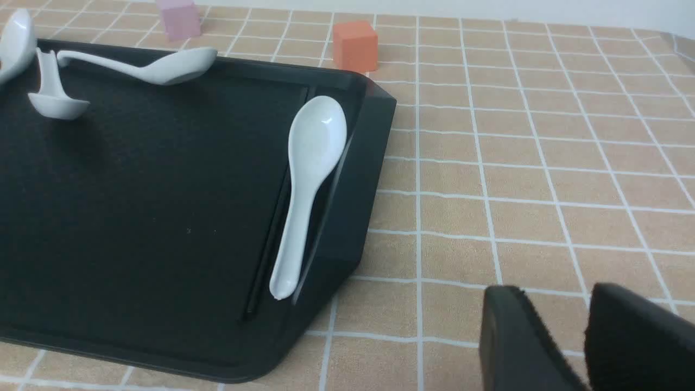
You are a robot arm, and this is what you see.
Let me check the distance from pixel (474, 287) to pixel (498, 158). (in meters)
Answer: approx. 0.123 m
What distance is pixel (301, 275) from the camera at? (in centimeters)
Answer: approx. 26.0 cm
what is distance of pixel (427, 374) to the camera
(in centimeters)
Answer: approx. 23.7 cm
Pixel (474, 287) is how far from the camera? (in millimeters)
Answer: approx. 275 mm
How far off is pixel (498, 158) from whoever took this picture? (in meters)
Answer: approx. 0.360 m
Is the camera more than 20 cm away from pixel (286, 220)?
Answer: yep
